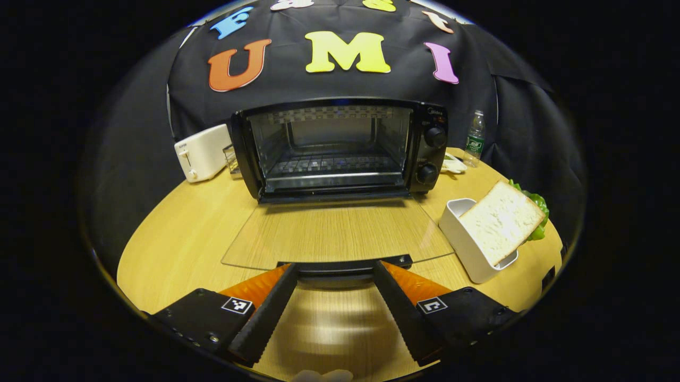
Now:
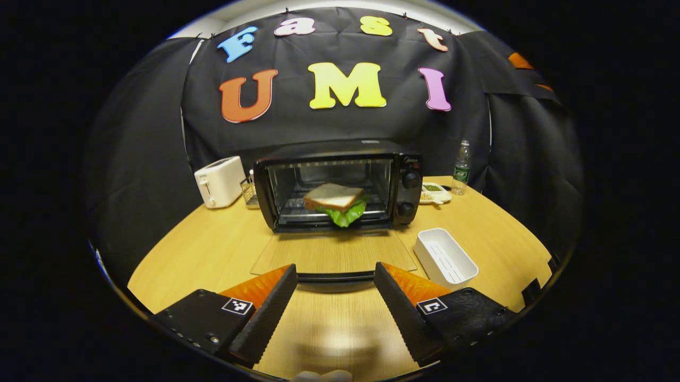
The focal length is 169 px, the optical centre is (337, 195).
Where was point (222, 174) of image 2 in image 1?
[204, 142]
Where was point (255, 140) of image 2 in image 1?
[244, 106]
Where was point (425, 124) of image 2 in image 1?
[433, 94]
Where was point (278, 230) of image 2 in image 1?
[265, 200]
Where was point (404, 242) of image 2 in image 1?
[429, 214]
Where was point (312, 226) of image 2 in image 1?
[308, 194]
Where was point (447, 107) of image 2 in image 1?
[455, 80]
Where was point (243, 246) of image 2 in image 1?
[222, 223]
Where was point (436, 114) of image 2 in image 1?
[444, 86]
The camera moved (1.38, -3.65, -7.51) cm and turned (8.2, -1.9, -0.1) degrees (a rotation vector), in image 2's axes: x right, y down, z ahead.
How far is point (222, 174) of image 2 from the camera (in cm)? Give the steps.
Match in image 1: (204, 142)
Lens distortion: too large to triangulate
Depth ≈ 43.3 cm
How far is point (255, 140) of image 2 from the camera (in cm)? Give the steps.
Match in image 1: (244, 106)
Lens distortion: too large to triangulate
Depth ≈ 60.0 cm
